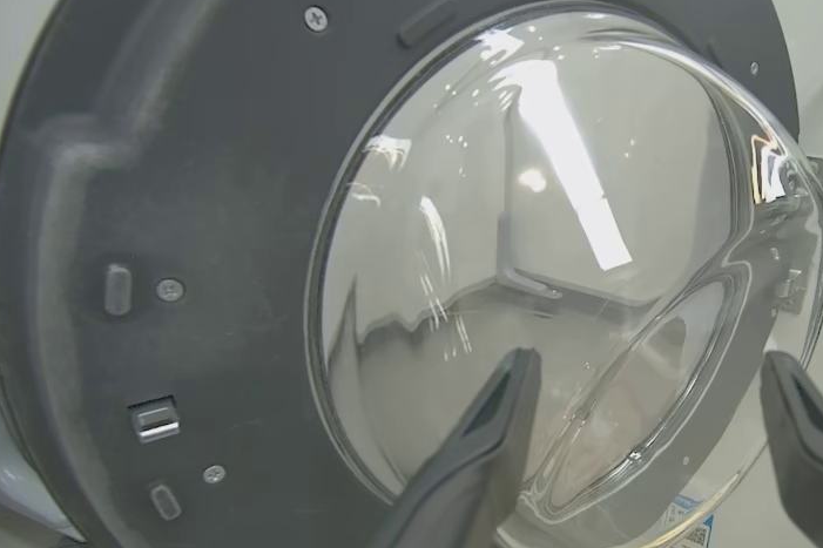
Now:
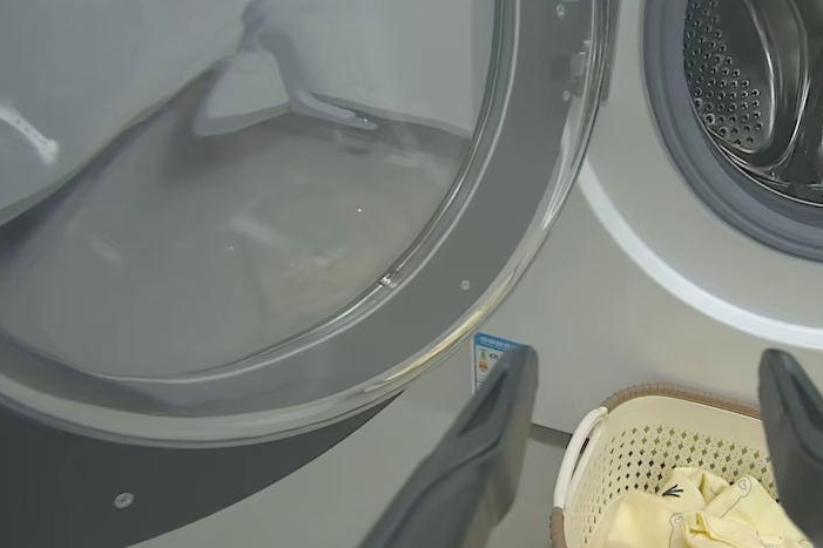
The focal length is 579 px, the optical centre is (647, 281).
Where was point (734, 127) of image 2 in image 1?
out of view
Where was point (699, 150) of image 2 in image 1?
out of view
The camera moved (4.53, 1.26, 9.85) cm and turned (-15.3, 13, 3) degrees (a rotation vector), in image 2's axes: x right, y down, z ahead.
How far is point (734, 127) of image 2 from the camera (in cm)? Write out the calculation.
Same point in image 1: out of view, so can't triangulate
Estimated depth ≈ 74.4 cm
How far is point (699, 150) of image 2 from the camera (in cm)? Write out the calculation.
Same point in image 1: out of view, so can't triangulate
Estimated depth ≈ 45.0 cm
